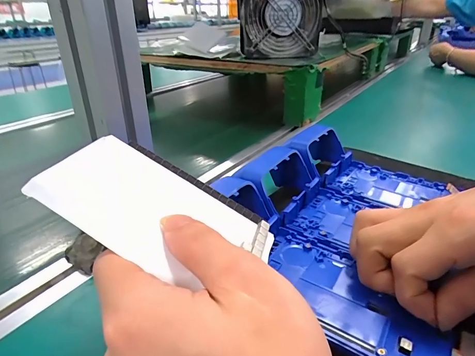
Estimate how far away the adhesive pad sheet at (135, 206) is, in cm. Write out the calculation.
Opposite edges: (78, 150), (266, 261)
Physical span ≈ 12.0 cm
Apparent span = √((266 - 78)² + (261 - 150)²) = 218 px
Focal length ≈ 330 px
Depth = focal length × physical span / apparent span = 330 × 12.0 / 218 = 18.2 cm
